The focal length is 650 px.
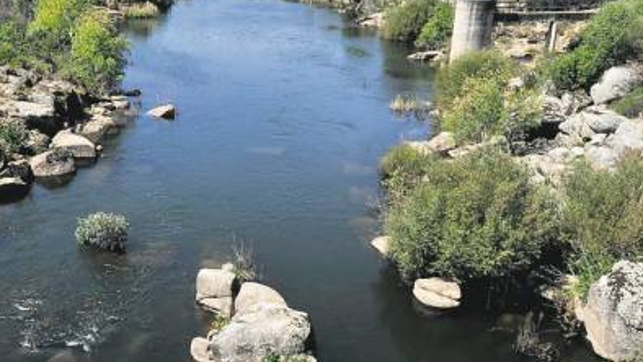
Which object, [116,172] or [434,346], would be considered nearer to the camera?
[434,346]

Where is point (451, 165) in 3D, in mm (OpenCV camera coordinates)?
(4563, -616, 24742)

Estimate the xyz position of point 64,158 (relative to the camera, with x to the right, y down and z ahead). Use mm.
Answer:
(-13263, -1093, 31920)

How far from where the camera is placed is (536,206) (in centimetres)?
2301

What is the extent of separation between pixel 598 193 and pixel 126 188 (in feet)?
64.8

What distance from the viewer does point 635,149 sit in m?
29.3

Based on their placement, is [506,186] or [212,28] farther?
[212,28]

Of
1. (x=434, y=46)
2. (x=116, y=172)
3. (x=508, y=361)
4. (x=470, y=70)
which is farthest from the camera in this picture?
(x=434, y=46)

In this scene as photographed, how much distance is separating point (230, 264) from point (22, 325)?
748 cm

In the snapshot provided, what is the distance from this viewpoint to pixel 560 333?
22.4 meters

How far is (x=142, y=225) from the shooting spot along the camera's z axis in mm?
26891

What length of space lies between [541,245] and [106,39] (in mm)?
33647

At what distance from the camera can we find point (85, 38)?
43969 mm

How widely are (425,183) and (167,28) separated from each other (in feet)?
185

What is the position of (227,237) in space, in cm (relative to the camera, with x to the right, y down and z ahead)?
(-388, 230, 2655)

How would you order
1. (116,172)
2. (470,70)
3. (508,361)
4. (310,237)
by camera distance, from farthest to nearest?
(470,70)
(116,172)
(310,237)
(508,361)

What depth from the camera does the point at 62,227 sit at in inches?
1032

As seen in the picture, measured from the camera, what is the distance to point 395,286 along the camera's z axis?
962 inches

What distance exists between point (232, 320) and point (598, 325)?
10.8 metres

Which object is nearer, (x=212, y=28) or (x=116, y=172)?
(x=116, y=172)

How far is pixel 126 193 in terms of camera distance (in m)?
30.0

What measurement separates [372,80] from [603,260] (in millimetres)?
33118

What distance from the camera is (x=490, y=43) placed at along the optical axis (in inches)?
2101
